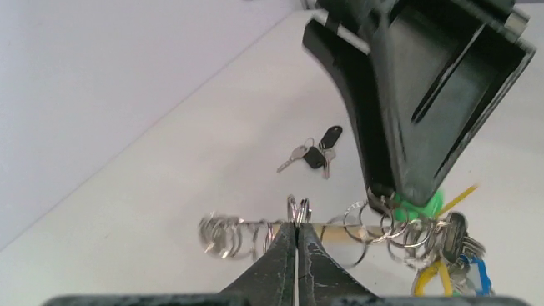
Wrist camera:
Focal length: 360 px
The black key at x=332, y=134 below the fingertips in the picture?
no
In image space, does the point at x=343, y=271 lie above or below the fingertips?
below
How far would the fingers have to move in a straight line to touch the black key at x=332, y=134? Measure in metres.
0.349
